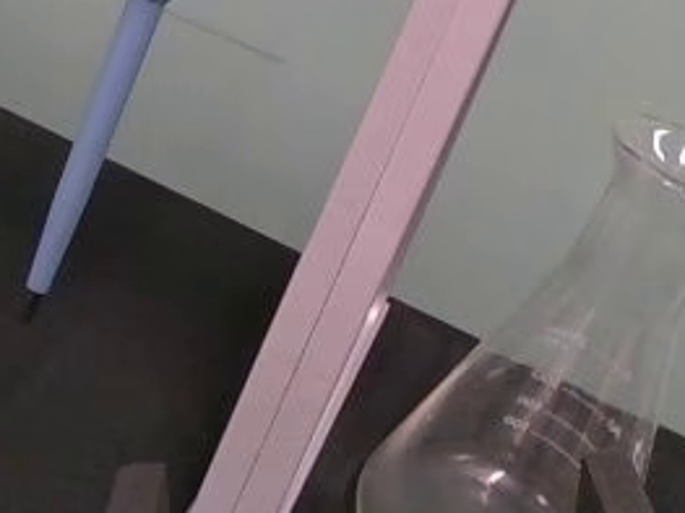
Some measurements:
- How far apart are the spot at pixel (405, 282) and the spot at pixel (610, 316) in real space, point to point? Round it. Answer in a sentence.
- distance from the spot at pixel (405, 282) to the spot at pixel (610, 316) is roughly 47 centimetres
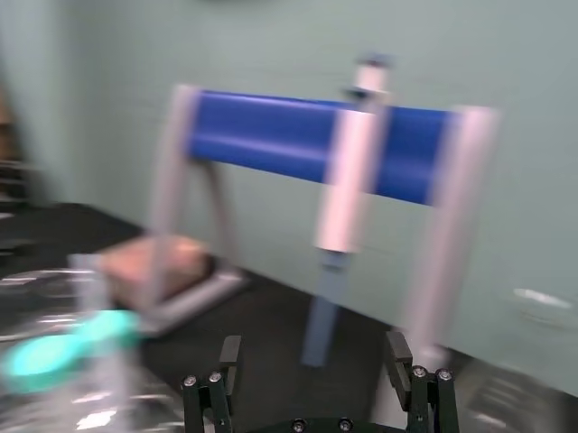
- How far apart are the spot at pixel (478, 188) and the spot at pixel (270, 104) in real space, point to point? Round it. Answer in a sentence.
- distance from the spot at pixel (478, 188) to the spot at pixel (270, 104) is roughly 42 centimetres
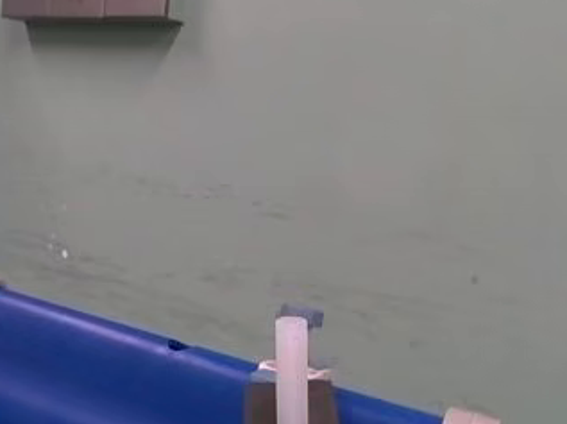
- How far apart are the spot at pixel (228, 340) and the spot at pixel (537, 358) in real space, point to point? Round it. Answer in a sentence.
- distance from the spot at pixel (228, 340) to the spot at pixel (537, 358) is roughly 31 centimetres
